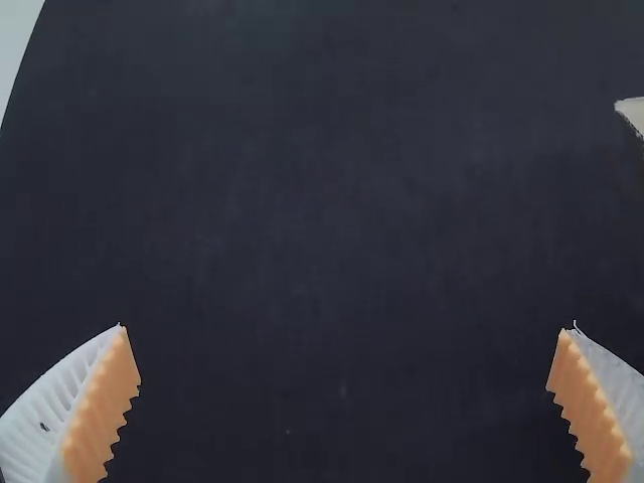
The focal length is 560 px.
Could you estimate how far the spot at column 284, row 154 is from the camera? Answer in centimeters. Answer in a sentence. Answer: The spot at column 284, row 154 is at a depth of 36.6 cm.
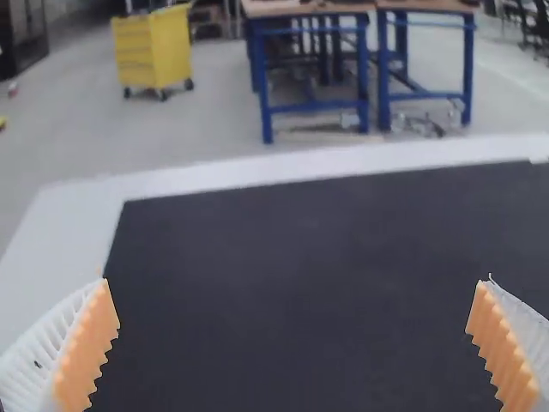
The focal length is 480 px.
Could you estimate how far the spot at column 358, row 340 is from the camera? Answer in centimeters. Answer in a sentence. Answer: The spot at column 358, row 340 is at a depth of 57.3 cm.
